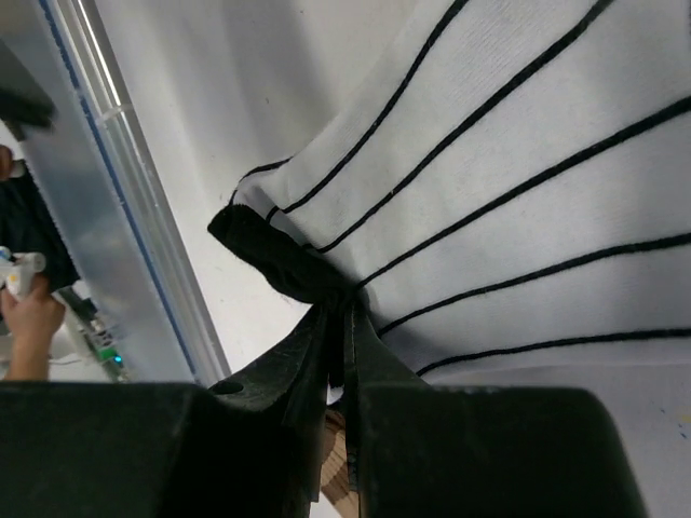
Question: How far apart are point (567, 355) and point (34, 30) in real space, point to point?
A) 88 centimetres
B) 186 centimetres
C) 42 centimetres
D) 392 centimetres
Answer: C)

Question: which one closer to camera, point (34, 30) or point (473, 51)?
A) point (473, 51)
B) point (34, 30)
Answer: A)

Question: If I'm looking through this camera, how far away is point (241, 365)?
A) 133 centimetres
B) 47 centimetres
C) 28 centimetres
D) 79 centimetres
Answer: C)

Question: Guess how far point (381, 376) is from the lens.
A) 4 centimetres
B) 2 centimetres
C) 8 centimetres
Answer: C)

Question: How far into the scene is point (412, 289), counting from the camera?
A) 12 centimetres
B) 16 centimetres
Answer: A)

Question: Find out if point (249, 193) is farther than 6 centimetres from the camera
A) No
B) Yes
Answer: B)

